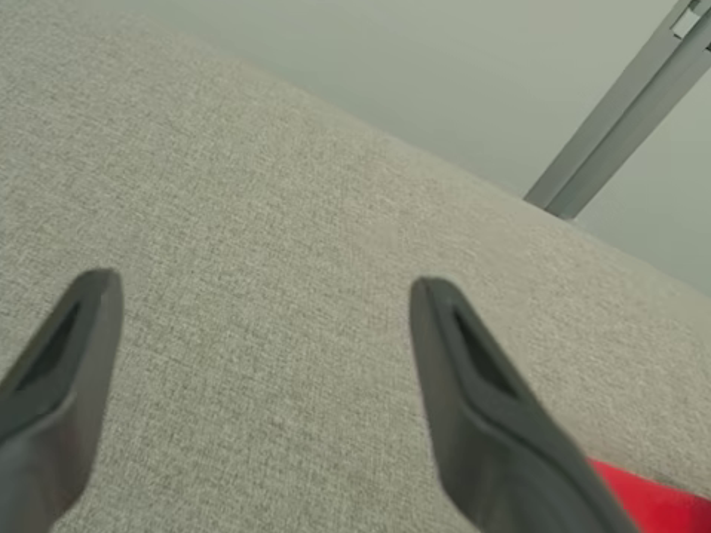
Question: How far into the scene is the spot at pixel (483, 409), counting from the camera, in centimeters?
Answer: 8.7

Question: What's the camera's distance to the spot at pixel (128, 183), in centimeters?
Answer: 29.6

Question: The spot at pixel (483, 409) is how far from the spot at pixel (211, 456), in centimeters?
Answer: 15.4

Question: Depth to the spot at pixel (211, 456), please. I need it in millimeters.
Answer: 223

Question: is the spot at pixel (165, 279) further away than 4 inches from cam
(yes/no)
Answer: Yes

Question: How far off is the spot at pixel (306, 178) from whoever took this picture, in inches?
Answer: 14.6

